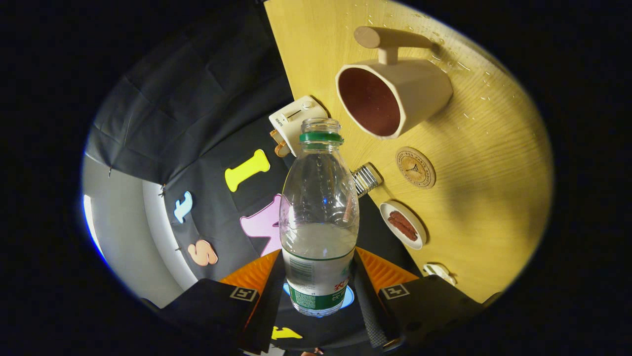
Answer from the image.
Operator: Say whether the round cork coaster at pixel (415, 167) is located less than 40 centimeters from the camera that shot this. (Y/N)
Robot: Y
Operator: is pixel (374, 114) closer than 40 centimeters to the camera
(Y/N)
Robot: Y
Operator: Give me the range from the camera to pixel (294, 71). Tell me briefly.
Robot: The camera is separated from pixel (294, 71) by 40.5 centimeters.
Operator: Taking 100 centimeters as the threshold, is pixel (248, 179) beyond it from the camera? (Y/N)
Robot: N
